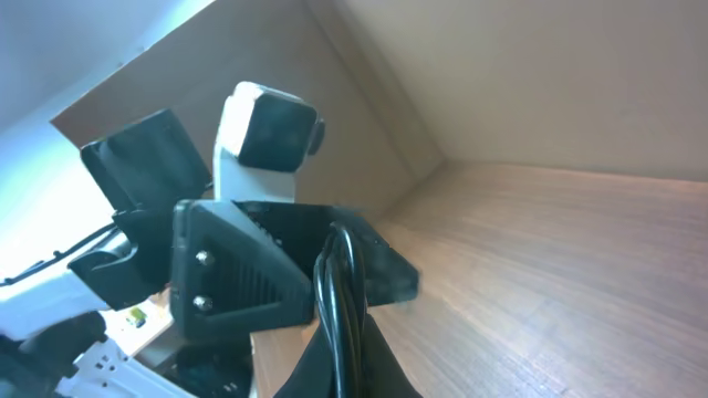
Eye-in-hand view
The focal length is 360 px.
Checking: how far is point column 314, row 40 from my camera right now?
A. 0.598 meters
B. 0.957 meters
B.
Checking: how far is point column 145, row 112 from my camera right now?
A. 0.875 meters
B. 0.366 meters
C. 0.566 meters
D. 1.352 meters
A.
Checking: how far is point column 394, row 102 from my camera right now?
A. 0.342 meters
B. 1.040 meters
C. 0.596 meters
B.
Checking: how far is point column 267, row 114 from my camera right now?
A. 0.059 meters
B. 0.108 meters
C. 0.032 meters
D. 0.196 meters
D.
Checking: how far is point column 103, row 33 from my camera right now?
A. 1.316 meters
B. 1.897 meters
B.
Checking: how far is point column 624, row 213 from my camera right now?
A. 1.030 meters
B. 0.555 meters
B.
